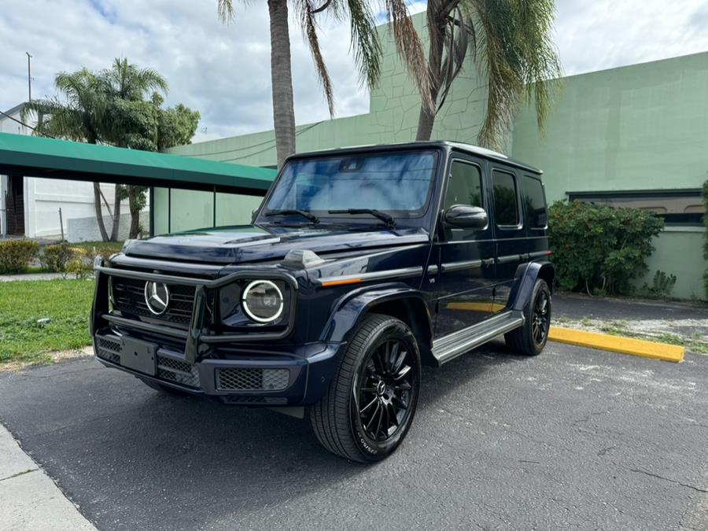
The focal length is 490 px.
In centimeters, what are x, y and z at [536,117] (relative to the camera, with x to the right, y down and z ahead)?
(406, -329, 1088)

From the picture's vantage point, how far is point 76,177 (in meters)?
12.2

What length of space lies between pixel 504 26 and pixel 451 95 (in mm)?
3151

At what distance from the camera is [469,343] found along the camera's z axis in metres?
3.85

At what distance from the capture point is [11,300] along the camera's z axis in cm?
766

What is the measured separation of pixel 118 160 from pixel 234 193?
5563 mm

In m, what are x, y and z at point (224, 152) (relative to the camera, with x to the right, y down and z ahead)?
(-5.02, -4.39, 19.00)

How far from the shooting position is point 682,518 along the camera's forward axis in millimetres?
2475

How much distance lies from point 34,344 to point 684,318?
908 centimetres

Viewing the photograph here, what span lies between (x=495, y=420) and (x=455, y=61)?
9.13m

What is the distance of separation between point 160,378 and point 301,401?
0.87 m

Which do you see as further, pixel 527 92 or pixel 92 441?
pixel 527 92

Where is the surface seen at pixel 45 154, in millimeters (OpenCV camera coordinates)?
(-6200, -2227, 9836)

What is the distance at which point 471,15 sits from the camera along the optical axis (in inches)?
389

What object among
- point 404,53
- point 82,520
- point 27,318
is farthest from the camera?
point 404,53

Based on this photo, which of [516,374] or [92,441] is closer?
[92,441]

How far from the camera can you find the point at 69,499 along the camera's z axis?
257 centimetres

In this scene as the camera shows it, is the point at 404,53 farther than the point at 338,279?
Yes

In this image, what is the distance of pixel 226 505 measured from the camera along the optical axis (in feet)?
8.32

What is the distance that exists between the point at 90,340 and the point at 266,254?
3.88 m

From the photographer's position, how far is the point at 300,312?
2533 mm

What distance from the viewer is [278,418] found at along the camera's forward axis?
3.64m

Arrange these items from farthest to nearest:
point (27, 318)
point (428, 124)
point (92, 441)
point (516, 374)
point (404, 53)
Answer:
1. point (428, 124)
2. point (404, 53)
3. point (27, 318)
4. point (516, 374)
5. point (92, 441)
